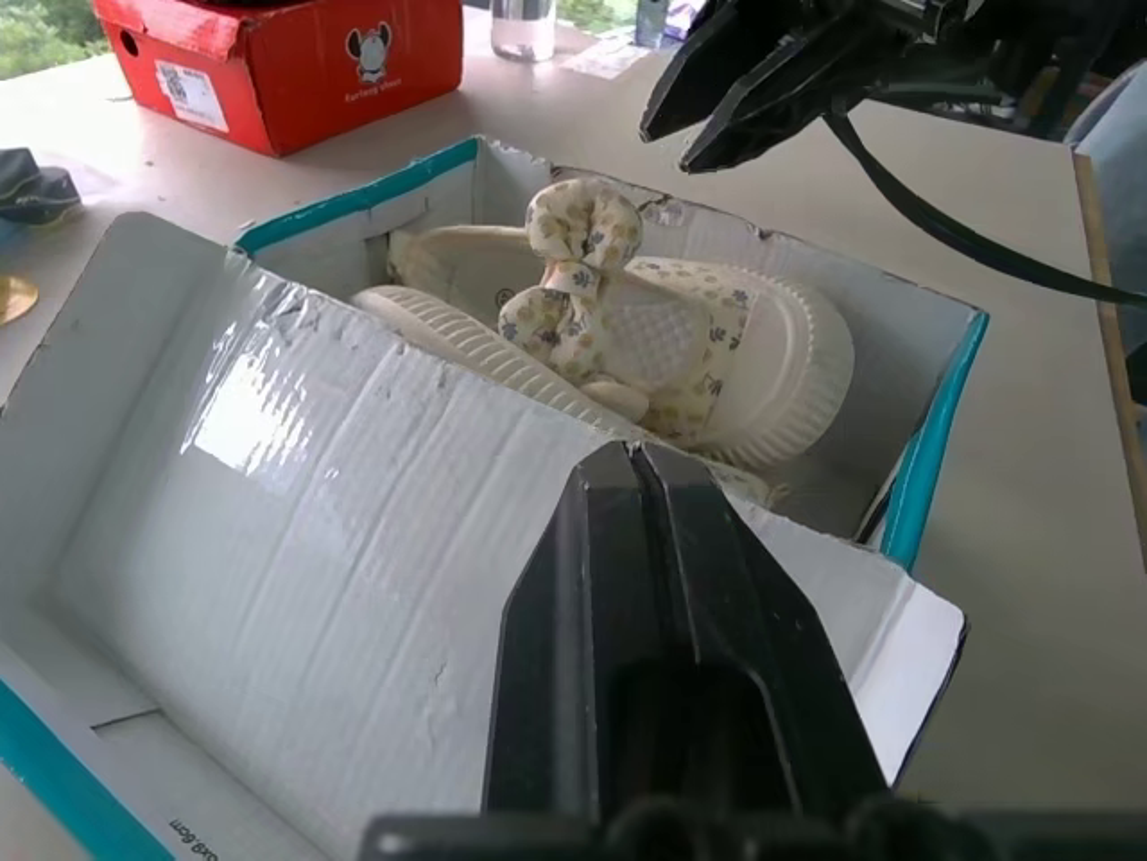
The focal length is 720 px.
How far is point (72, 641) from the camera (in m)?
0.197
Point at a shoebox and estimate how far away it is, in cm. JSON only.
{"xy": [276, 79], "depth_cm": 43.1}
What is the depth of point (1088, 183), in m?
0.559
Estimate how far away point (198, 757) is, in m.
0.178
